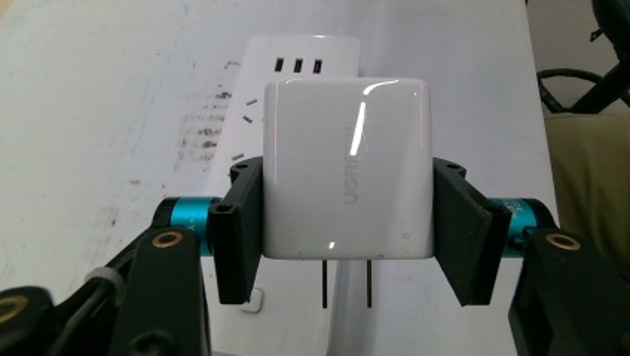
What's the camera depth reading for point (318, 86)? A rough figure will do.

79mm

What's the camera depth reading for point (225, 107)? A rough figure will do.

257mm

What's the camera depth reading for point (83, 203)? A rough figure will do.

235mm

What's the camera depth reading for point (156, 36)? A rough figure will do.

297mm

What's the camera depth reading for point (336, 141)? A rough figure will do.

78mm

What's the camera depth reading for point (214, 146)? A rough figure will do.

244mm

Could you tell me how far apart point (83, 203) and point (214, 146) really are? A rough figure will do.

104mm

